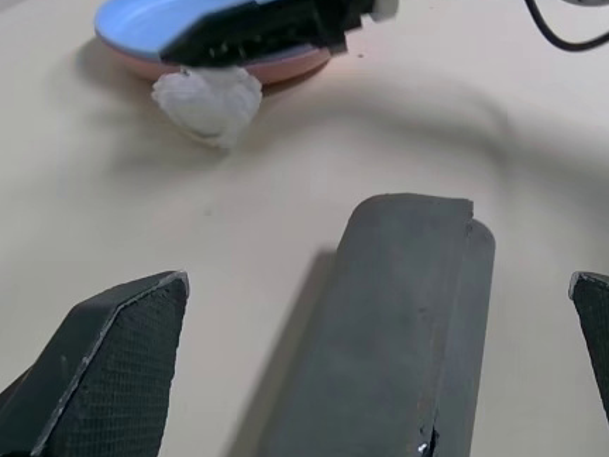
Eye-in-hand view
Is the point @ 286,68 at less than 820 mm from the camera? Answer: Yep
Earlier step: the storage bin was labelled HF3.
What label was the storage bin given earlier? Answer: It was labelled HF3.
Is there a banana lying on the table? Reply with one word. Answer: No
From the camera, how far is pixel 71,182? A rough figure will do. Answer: 309 mm
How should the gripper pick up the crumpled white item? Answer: Pinch it gently from above.
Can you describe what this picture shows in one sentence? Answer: A dark grey, rounded-corner object lies on a pale surface between two dark gripper fingers, with a crumpled white item, another dark gripper-like tool and a blue and pink round dish blurred behind it.
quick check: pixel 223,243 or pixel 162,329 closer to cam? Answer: Pixel 162,329
